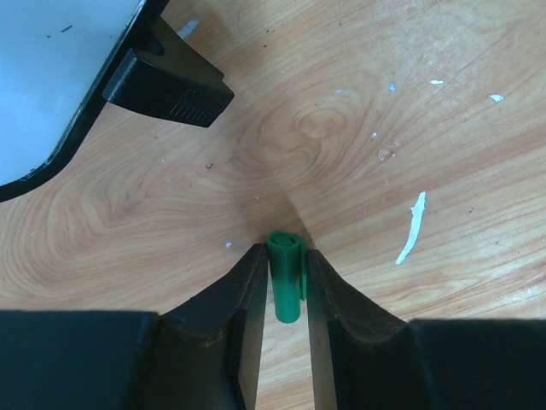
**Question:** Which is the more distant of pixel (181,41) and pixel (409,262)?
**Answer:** pixel (409,262)

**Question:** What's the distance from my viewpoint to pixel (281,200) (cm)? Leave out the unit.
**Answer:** 13.8

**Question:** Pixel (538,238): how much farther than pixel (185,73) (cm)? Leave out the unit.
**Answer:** 5.5

